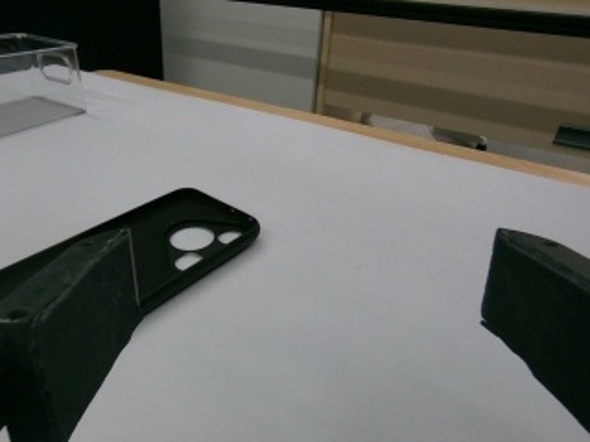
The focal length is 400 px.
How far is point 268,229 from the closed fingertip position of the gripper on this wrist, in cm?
16.6

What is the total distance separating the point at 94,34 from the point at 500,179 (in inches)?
58.04

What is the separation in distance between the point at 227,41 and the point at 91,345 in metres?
1.71

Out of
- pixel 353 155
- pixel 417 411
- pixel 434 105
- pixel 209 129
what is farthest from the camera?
pixel 434 105

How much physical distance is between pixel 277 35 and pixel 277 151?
4.154 ft

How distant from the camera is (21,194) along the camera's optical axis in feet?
0.95

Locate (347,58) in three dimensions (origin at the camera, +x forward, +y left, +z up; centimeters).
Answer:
(145.2, -18.7, 58.9)

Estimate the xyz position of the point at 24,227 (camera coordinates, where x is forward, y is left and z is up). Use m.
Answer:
(0.257, 0.181, -0.004)

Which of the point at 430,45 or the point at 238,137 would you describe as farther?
the point at 430,45

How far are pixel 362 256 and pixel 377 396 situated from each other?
10.0 cm

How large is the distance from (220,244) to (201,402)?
4.36 inches

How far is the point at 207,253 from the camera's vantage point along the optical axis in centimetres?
24.7

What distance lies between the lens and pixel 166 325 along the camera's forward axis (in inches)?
7.83

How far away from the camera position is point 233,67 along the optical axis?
1.64 meters

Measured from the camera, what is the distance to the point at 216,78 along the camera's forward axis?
5.569 feet

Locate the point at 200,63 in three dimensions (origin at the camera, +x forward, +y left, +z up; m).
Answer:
(1.698, 0.409, 0.678)

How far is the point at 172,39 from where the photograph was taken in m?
1.70

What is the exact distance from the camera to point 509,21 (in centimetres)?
93.1

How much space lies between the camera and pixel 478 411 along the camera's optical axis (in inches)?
6.81

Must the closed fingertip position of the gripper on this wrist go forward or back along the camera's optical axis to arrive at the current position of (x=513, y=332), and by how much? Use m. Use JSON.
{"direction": "back", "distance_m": 0.022}

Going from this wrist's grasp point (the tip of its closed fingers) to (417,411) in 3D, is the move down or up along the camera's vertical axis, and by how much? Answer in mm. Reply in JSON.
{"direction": "down", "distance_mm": 74}

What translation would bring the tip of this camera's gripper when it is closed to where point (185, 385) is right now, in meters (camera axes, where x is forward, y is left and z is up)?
(0.059, 0.051, -0.065)

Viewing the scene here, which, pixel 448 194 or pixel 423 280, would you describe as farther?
pixel 448 194

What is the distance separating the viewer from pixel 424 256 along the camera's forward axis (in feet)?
0.86

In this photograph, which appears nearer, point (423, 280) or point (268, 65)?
point (423, 280)

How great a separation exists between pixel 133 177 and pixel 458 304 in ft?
0.85

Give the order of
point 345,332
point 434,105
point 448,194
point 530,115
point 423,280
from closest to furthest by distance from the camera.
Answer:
point 345,332, point 423,280, point 448,194, point 530,115, point 434,105
